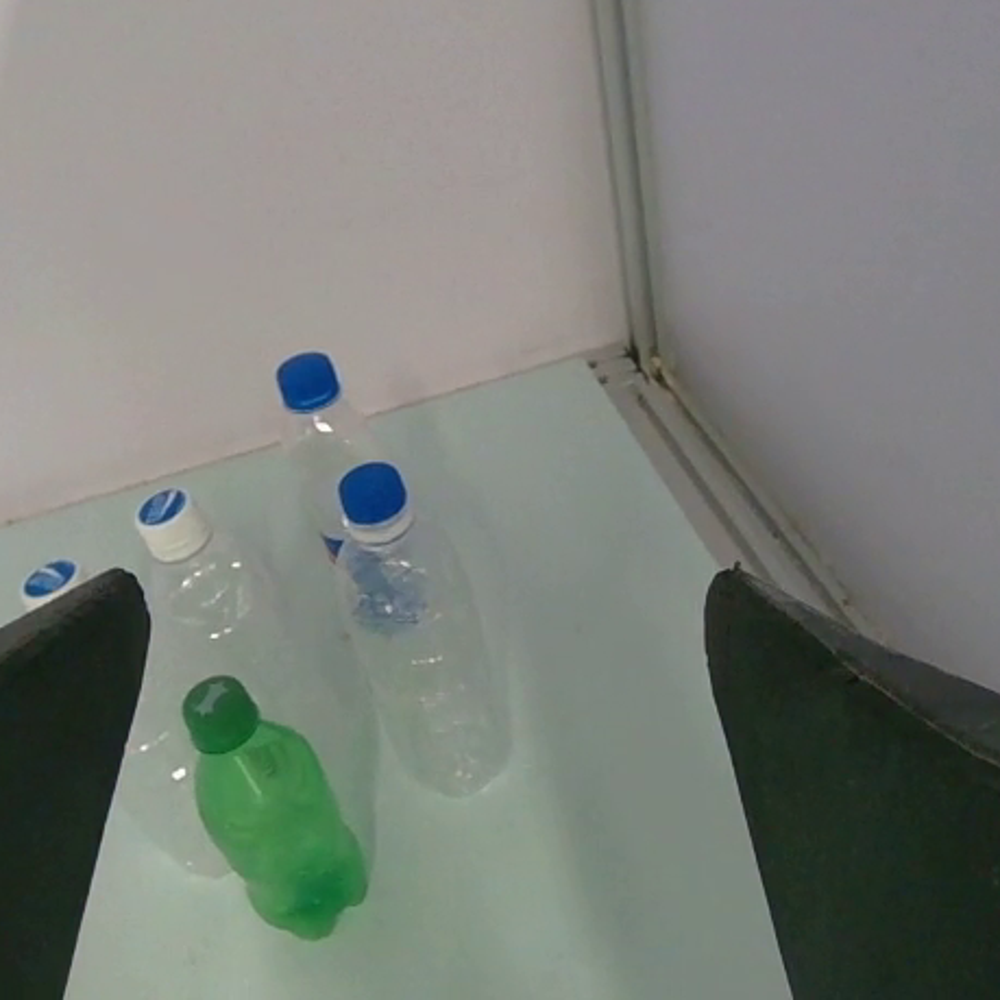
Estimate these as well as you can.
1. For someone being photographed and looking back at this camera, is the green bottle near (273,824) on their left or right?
right
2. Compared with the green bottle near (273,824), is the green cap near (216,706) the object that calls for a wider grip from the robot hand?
no
